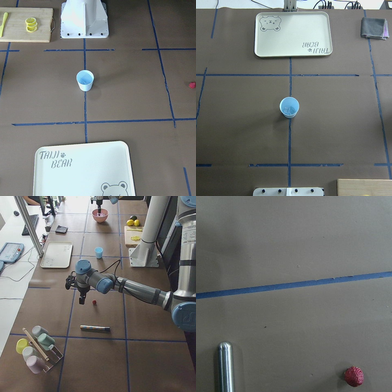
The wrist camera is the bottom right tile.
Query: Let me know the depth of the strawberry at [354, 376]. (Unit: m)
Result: About 0.300 m
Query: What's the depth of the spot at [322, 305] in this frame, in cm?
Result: About 33.3 cm
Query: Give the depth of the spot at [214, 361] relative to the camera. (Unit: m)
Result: About 0.324 m
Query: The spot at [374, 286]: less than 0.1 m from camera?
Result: No
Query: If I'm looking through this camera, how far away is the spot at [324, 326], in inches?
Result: About 13.0 in
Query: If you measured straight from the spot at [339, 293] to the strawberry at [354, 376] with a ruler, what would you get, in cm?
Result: About 13.9 cm
